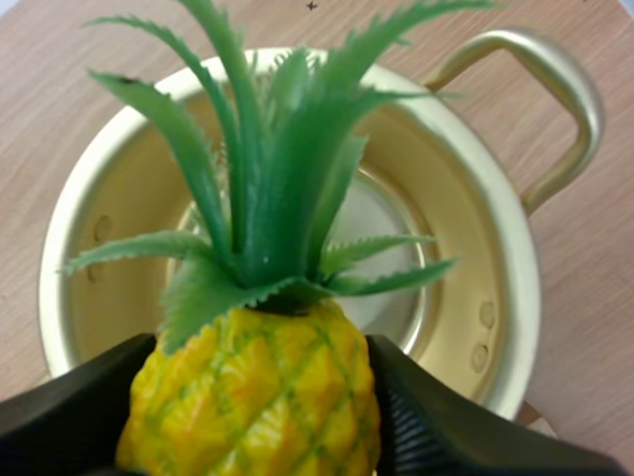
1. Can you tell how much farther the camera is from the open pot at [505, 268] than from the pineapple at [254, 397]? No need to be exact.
5 centimetres
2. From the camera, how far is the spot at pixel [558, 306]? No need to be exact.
20 centimetres
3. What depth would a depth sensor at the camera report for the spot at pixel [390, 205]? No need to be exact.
20 centimetres
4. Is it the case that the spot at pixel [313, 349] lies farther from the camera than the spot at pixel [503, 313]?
no
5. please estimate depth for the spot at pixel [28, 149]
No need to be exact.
22 centimetres
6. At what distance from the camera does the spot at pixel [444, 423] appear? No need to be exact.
7 centimetres
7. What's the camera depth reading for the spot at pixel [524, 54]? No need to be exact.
12 centimetres
